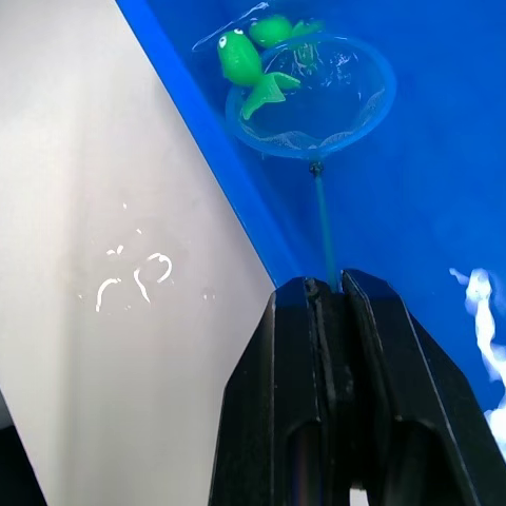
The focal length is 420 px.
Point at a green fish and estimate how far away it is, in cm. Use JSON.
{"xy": [239, 57], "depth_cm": 15.6}
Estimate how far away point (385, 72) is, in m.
0.159
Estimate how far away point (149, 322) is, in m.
0.200
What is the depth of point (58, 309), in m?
0.210
